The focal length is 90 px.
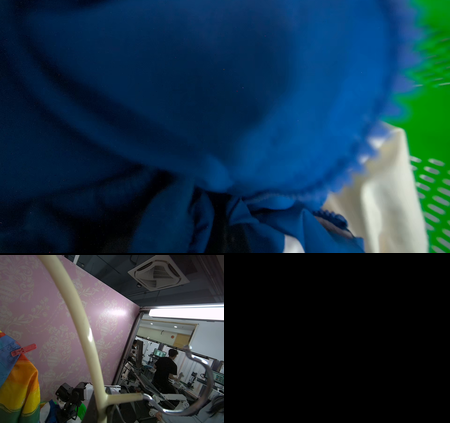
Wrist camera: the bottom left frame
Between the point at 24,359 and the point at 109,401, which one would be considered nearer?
the point at 109,401

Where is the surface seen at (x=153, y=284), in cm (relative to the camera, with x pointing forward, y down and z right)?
(248.2, -128.7, 103.6)

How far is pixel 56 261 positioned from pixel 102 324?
25.42 inches

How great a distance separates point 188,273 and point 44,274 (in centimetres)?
283.0

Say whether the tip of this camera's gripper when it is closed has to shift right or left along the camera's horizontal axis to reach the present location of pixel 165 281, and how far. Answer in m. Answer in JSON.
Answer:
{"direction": "right", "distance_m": 1.196}

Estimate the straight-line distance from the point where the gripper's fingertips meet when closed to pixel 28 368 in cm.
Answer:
25.7

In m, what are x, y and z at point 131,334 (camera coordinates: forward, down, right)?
(0.839, -0.037, 0.160)

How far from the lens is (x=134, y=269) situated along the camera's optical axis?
219.4 centimetres

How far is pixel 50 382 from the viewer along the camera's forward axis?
58.1cm

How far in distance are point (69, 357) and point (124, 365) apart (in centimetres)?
46.2

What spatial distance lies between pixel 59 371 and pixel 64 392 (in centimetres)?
17.4

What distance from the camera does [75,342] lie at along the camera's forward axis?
61.1cm

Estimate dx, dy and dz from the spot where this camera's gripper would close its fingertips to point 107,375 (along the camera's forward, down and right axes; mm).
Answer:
(727, 248, -30)

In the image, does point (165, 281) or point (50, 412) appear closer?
point (50, 412)

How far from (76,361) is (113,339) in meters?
0.318

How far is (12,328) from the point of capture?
0.425 metres

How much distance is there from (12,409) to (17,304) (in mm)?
441

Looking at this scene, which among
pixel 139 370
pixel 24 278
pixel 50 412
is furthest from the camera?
pixel 139 370

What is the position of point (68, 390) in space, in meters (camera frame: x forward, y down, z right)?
(0.472, 0.251, -0.225)

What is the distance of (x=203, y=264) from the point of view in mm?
1877

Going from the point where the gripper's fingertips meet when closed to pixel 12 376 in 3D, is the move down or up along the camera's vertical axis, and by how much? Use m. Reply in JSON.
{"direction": "down", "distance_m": 0.045}

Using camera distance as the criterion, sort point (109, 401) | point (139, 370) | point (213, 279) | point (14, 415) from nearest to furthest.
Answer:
1. point (109, 401)
2. point (14, 415)
3. point (139, 370)
4. point (213, 279)

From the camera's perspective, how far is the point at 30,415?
24.2 centimetres

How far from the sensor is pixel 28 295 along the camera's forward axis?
433 mm

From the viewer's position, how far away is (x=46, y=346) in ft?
1.724

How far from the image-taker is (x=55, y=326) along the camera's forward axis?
1.733ft

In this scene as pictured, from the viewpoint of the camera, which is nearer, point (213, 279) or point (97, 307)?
point (97, 307)
